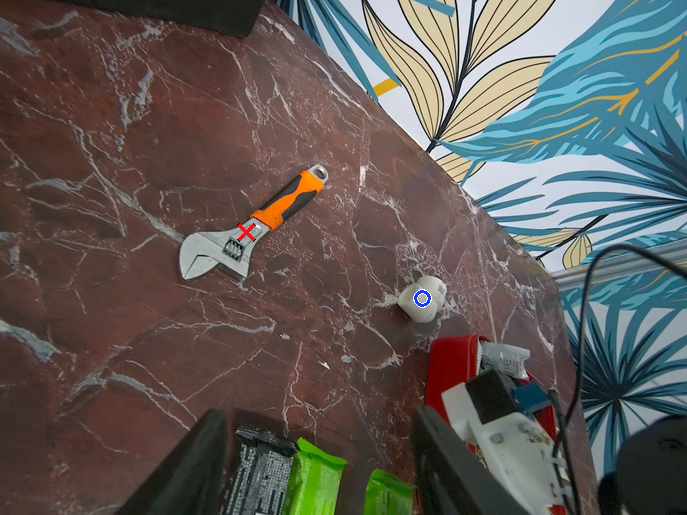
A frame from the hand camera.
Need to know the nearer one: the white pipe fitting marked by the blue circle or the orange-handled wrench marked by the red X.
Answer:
orange-handled wrench
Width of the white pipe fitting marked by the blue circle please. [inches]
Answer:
1.8
